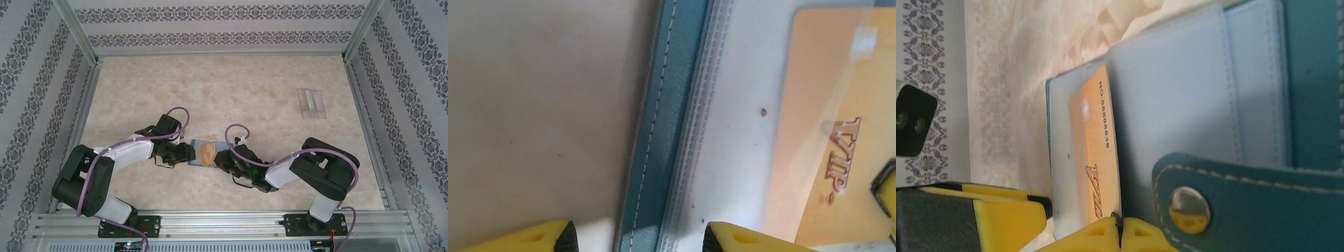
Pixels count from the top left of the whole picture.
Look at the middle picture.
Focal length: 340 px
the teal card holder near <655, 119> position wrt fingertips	Right: 4 mm, up: 33 mm, forward: 8 mm.
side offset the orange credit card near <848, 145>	Right: 70 mm.
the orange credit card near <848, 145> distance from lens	113 mm.
